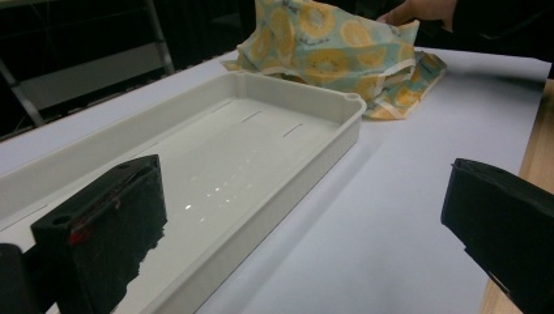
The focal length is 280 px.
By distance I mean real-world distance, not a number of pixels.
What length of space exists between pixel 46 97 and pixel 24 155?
58.87 inches

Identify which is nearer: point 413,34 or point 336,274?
point 336,274

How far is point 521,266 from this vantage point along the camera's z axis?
6.5 cm

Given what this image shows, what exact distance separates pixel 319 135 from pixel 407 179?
0.100 metres

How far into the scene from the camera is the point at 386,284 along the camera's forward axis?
0.175 m

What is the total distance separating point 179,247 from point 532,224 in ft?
0.656

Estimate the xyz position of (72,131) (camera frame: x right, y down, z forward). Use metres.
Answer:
(-0.265, -0.033, 0.365)

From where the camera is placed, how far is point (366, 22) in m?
0.321

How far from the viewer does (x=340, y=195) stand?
9.37 inches

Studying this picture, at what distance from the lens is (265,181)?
25.8 centimetres

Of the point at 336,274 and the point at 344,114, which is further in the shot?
the point at 344,114

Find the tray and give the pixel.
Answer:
(314, 140)

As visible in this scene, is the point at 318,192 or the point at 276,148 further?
the point at 276,148

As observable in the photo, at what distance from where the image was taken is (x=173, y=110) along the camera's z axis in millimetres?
336

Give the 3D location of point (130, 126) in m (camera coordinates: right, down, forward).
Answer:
(-0.156, -0.033, 0.300)

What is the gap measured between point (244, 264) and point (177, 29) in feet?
6.377

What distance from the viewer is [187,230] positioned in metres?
0.219

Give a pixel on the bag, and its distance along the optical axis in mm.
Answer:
(327,45), 310 mm

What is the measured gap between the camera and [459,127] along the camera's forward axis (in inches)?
11.97
